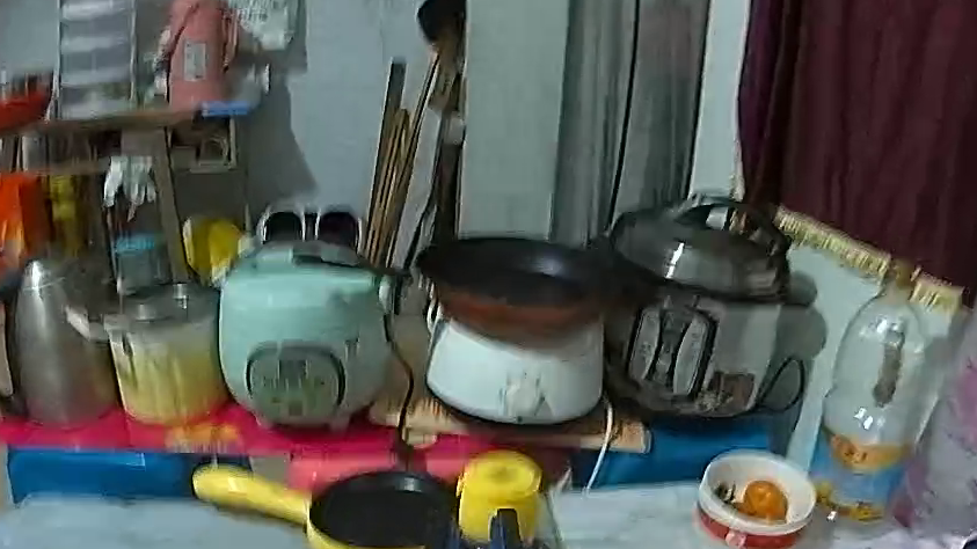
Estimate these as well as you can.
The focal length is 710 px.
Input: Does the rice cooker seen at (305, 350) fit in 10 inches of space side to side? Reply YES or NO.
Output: YES
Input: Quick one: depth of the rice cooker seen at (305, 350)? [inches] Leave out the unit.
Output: 31.4
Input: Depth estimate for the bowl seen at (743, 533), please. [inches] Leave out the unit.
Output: 24.3
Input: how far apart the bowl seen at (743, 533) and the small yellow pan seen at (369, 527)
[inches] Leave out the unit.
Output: 13.7
